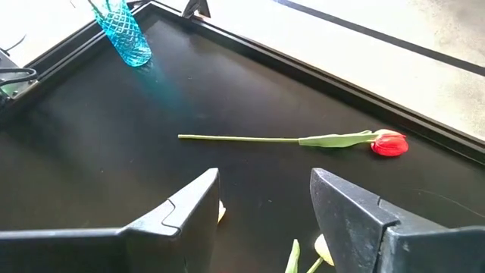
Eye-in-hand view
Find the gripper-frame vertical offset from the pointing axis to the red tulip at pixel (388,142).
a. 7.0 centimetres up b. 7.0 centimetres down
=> b
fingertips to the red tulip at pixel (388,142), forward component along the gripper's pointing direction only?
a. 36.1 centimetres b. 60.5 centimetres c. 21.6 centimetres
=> c
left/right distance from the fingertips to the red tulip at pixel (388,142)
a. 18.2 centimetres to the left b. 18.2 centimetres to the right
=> b
